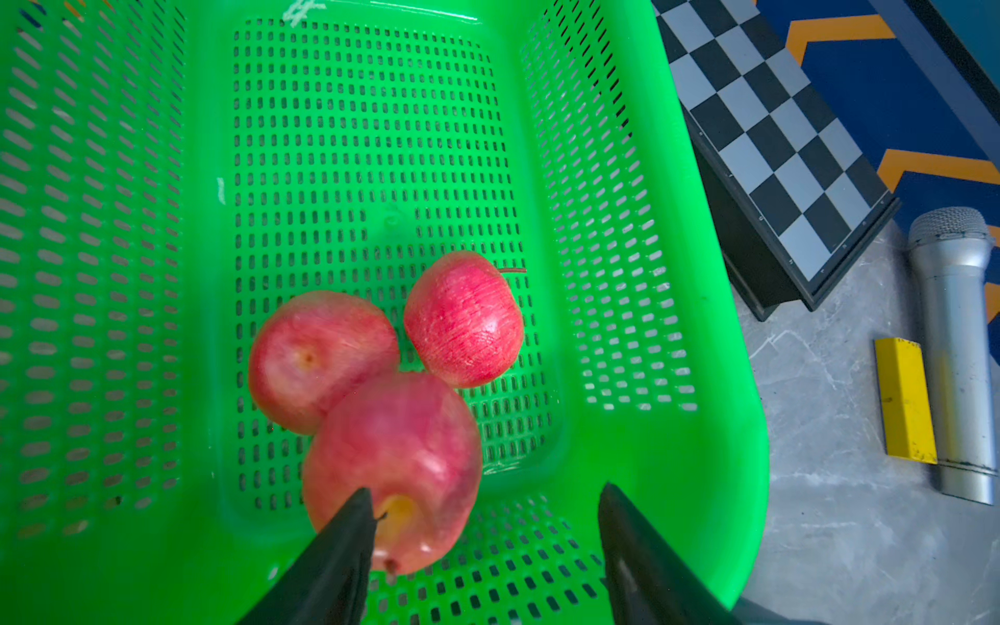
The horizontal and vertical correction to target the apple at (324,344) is 6.5 cm left and 1.4 cm up.
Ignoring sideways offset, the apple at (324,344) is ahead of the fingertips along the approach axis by 5.5 cm.
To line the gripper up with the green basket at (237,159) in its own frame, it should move 14.3 cm left and 6.8 cm up.
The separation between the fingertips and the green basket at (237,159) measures 21.9 cm.
